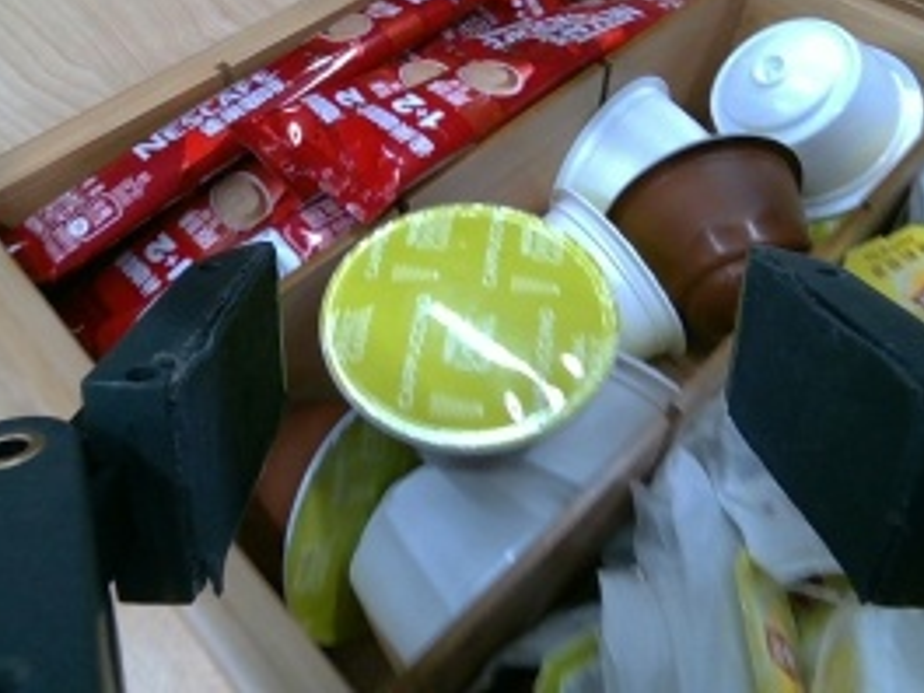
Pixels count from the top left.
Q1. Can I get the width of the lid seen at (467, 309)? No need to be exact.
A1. Roughly 0.05 m

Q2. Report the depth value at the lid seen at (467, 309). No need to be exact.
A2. Roughly 0.14 m

